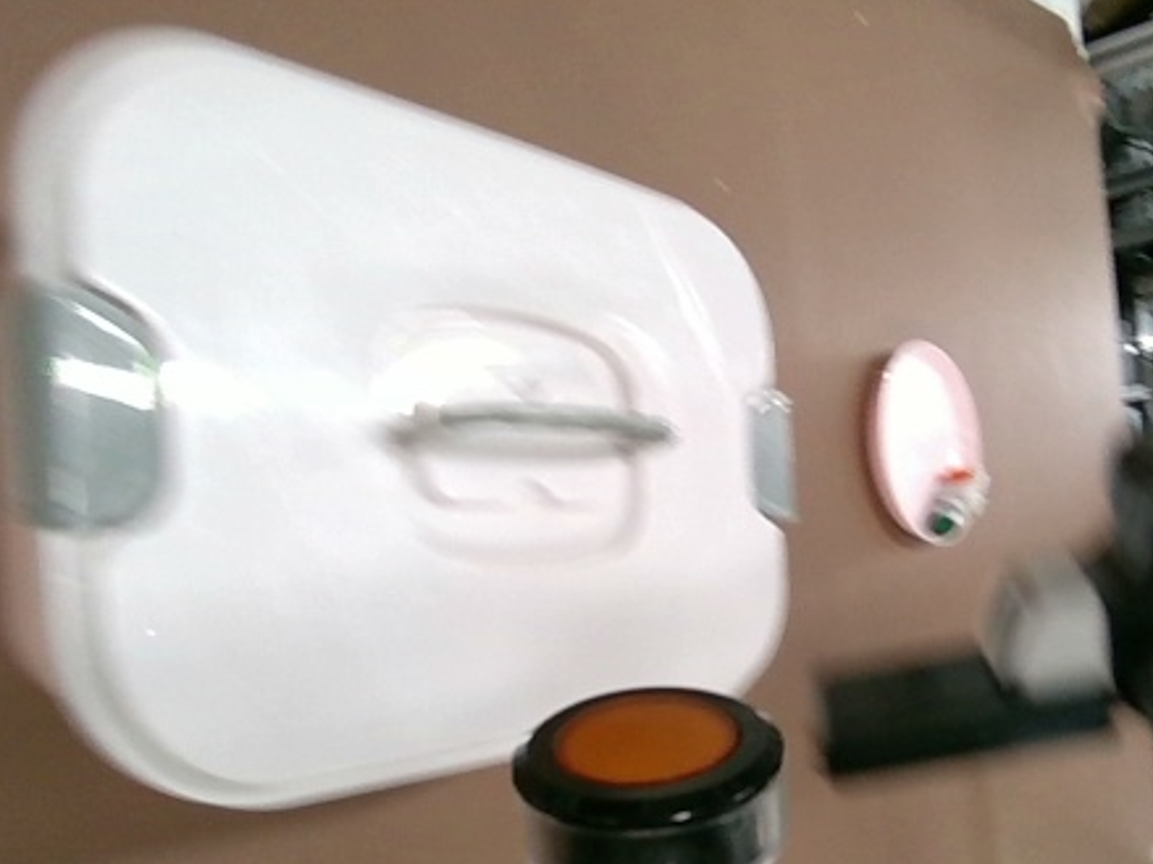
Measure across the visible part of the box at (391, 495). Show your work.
True size ≈ 23.5 cm
Opposite edges: (373, 93), (405, 780)
Size in the image = √((405 - 373)² + (780 - 93)²) = 688 px
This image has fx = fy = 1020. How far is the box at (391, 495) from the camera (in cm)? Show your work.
Depth = focal length · true size / size in the image = 1020 · 23.5 / 688 = 34.8 cm
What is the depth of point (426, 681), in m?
0.351
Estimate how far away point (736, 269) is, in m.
0.495
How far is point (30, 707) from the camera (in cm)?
39.2
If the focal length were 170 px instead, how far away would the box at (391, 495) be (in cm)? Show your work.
Depth = focal length · true size / size in the image = 170 · 23.5 / 688 = 5.8 cm
